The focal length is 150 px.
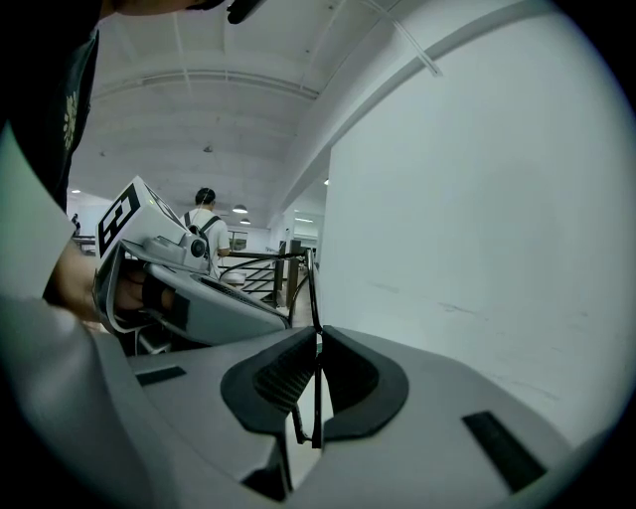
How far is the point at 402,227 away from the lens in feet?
1.87

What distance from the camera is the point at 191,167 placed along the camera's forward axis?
3701mm

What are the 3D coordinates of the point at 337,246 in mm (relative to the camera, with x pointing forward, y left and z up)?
(1048, -123, 54)

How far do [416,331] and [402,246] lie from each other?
0.34 m

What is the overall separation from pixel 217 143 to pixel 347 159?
406.4 cm

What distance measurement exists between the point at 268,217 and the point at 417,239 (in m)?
5.21

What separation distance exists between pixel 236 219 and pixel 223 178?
160.8 centimetres

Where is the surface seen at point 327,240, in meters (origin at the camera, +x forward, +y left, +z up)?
(1.201, -0.061, 0.110)

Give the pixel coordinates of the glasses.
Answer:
(313,299)

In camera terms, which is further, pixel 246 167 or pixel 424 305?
pixel 246 167

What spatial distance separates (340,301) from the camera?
37.40 inches

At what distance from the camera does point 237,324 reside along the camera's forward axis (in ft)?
0.25

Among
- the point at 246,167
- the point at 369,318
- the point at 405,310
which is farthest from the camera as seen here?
the point at 246,167

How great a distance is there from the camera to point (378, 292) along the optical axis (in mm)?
666

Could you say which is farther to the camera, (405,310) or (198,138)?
(198,138)

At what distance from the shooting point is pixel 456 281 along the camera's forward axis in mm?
360

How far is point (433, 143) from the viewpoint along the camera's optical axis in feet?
1.36

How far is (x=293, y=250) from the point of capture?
2411mm
